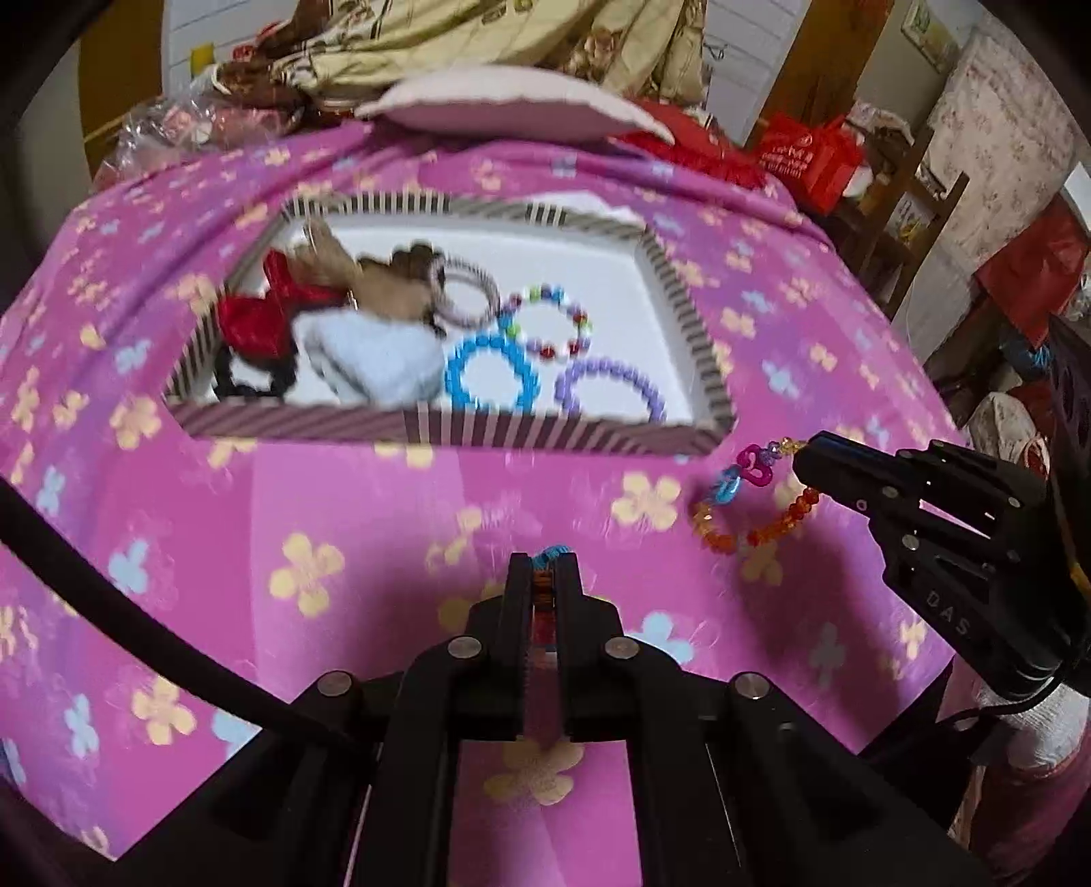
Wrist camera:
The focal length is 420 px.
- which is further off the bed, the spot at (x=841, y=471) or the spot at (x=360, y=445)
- the spot at (x=841, y=471)
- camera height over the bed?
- 19.4 centimetres
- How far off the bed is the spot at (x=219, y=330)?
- 2.1 centimetres
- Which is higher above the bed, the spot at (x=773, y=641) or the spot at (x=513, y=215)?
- the spot at (x=513, y=215)
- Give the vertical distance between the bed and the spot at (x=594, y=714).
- 11.7 centimetres
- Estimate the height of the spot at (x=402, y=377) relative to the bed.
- 4.0 centimetres
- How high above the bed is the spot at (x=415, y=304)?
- 4.1 centimetres
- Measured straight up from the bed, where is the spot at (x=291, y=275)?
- 3.3 centimetres
